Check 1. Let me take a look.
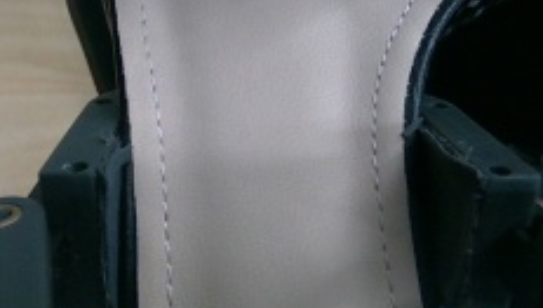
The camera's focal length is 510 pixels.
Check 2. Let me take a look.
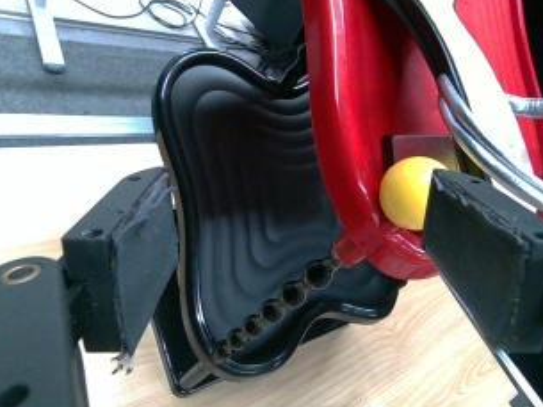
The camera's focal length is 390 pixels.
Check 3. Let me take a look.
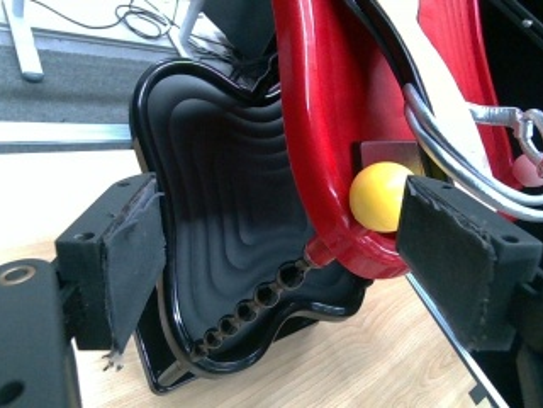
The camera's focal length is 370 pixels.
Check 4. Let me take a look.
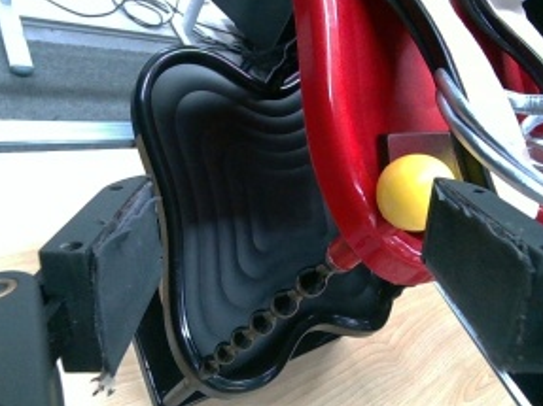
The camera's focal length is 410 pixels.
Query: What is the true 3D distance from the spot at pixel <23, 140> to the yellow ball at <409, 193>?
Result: 131.9 centimetres
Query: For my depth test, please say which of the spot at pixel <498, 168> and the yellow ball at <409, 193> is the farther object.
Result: the yellow ball at <409, 193>
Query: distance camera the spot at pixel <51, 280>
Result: 7.2 centimetres
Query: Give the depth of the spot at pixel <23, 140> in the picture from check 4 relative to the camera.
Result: 120.4 centimetres
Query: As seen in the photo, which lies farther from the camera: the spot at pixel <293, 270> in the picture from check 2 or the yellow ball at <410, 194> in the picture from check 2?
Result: the spot at pixel <293, 270> in the picture from check 2
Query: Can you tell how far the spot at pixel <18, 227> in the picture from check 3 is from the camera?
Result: 40.1 centimetres
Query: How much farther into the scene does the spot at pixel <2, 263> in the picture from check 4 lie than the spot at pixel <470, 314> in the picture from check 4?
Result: 30.3 centimetres
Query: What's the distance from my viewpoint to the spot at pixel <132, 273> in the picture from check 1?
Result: 8.4 centimetres
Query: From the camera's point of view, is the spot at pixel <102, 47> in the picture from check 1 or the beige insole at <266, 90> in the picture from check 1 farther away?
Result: the spot at pixel <102, 47> in the picture from check 1
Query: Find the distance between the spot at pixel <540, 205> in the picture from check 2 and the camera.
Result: 13.0 centimetres
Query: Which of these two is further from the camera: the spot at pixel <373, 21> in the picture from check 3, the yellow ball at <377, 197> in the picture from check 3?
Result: the spot at pixel <373, 21> in the picture from check 3
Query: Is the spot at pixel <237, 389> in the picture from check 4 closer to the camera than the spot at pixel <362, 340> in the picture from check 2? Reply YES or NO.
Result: YES
